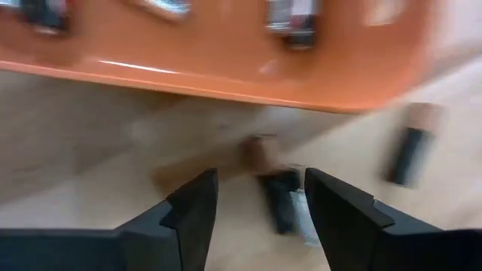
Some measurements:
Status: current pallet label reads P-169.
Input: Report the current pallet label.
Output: The current pallet label is P-169.
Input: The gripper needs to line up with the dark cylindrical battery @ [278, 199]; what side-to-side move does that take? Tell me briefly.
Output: Probably 0.3 in to the right.
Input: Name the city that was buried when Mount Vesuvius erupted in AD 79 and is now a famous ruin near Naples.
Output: The city was Pompeii.
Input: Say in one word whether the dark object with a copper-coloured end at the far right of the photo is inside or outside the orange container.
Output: Outside
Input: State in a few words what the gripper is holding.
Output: Nothing that can be seen
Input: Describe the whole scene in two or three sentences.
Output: The view is blurry and shows a pale surface with an orange container across the top and two black gripper fingers at the bottom. Small objects with black and copper-coloured parts lie on the surface, and a few more small items are in the container.
